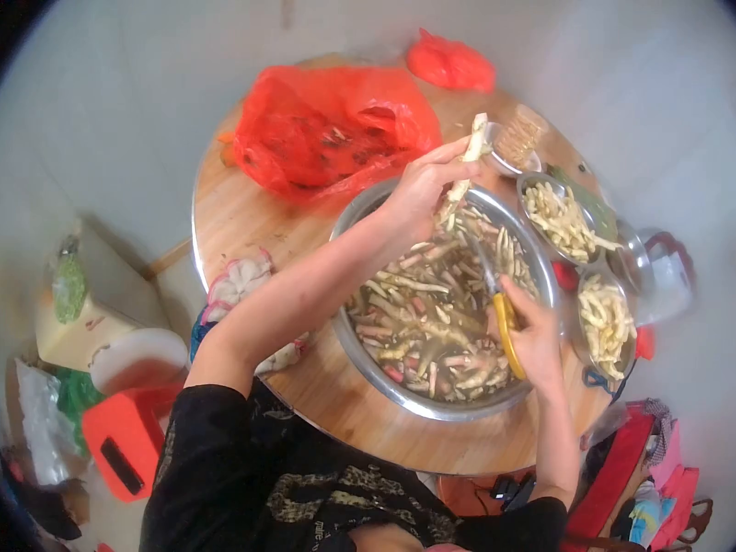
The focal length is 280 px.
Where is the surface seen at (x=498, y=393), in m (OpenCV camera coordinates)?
(0.178, 0.162, 0.336)

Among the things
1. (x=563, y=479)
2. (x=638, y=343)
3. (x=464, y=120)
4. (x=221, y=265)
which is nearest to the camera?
(x=563, y=479)

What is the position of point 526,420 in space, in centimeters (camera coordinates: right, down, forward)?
(29.6, 27.5, 42.2)

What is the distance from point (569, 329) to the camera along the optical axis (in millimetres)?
504

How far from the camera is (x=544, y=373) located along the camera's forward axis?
262 millimetres

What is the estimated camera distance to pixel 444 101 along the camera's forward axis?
2.407 ft

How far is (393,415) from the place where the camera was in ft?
1.28

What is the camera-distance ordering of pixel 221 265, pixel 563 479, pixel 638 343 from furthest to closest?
pixel 638 343 → pixel 221 265 → pixel 563 479

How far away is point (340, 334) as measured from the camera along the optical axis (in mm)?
322

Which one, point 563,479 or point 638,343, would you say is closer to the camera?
point 563,479

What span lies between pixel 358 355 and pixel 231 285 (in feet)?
0.73

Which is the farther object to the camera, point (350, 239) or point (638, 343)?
point (638, 343)

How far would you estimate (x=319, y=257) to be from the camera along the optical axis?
28.6cm

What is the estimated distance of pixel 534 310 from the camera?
270 mm

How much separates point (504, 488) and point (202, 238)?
1.05 meters

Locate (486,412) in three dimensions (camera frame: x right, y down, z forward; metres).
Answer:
(0.147, 0.173, 0.305)

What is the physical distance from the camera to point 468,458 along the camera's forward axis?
1.232 feet

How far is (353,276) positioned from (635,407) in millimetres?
1863

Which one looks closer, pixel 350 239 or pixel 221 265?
pixel 350 239

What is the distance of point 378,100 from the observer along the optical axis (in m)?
0.42

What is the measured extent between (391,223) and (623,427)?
6.280 feet

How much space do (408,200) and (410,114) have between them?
22.9cm

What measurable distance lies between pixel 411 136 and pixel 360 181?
0.385 ft
